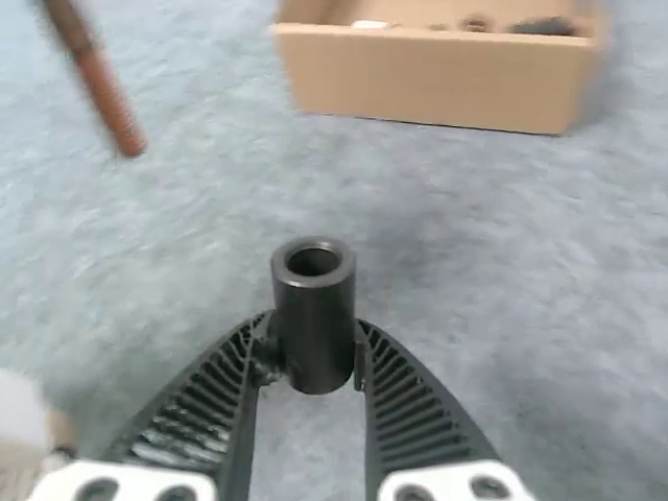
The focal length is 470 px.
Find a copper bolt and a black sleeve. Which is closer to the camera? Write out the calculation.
Copper bolt: pixel (99, 85), depth ≈ 13.5 cm
Black sleeve: pixel (314, 303), depth ≈ 11.0 cm
Comparison: 11.0 < 13.5
Answer: black sleeve
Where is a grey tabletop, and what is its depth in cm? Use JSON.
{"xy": [522, 262], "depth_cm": 26.1}
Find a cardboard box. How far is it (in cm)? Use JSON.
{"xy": [438, 73], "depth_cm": 29.2}
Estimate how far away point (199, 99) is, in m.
0.36
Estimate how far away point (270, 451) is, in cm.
22.7
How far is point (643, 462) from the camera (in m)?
0.20
